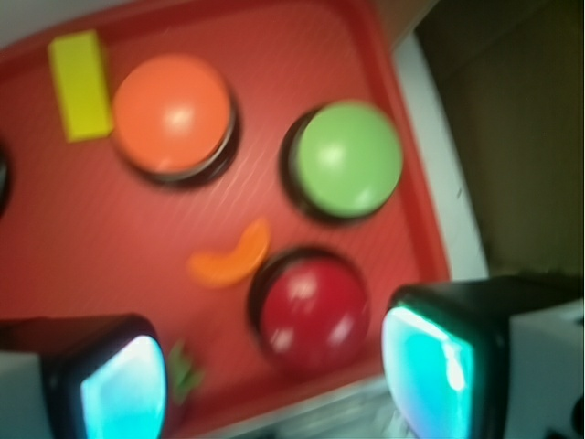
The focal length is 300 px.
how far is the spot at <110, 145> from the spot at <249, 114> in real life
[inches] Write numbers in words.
four inches
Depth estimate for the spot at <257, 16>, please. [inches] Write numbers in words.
nine inches
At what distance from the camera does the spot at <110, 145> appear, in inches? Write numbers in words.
eight inches
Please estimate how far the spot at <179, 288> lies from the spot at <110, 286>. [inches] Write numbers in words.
two inches
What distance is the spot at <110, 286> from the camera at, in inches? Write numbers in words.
eight inches
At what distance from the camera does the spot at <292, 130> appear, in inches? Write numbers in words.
eight inches
